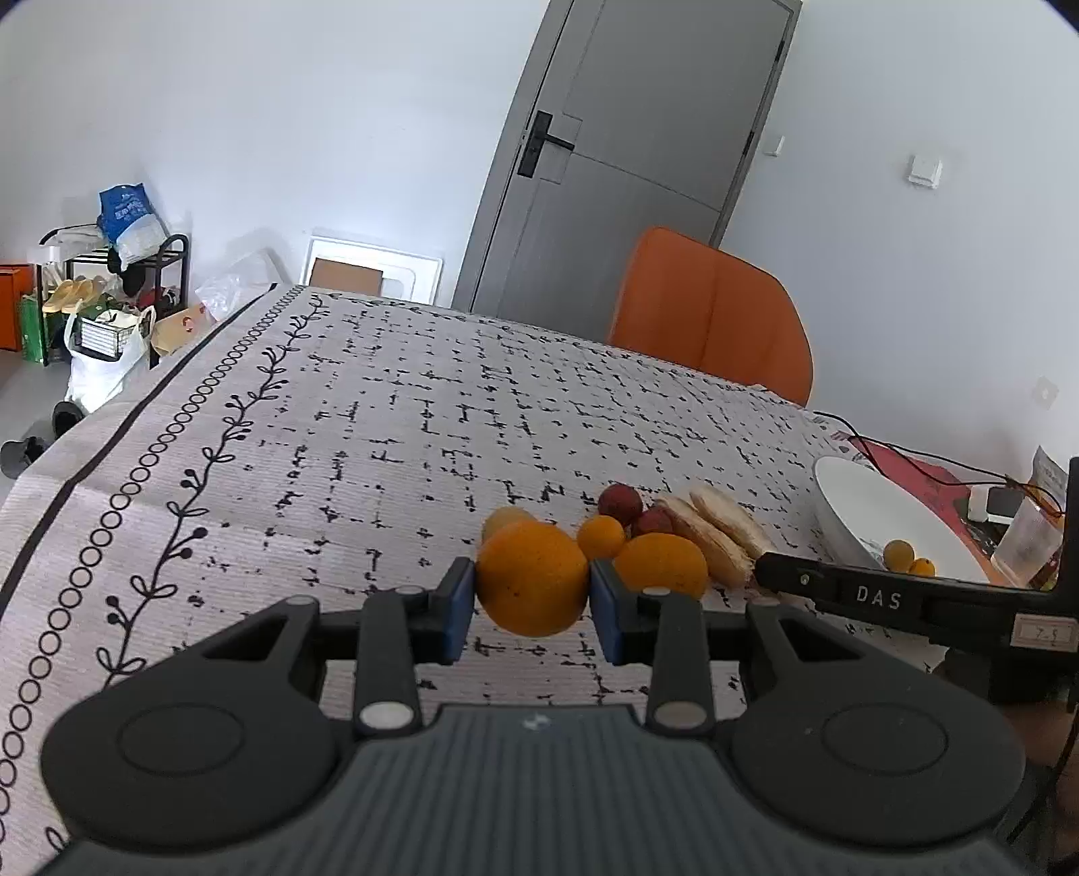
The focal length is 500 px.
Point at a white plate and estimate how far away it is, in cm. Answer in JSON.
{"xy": [863, 509], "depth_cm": 37.6}
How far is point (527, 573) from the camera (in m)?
0.132
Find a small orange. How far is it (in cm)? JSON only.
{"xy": [530, 567], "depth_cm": 13.3}
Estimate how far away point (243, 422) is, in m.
0.240
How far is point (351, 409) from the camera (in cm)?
29.0
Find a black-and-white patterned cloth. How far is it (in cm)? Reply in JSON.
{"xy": [335, 445], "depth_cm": 25.0}
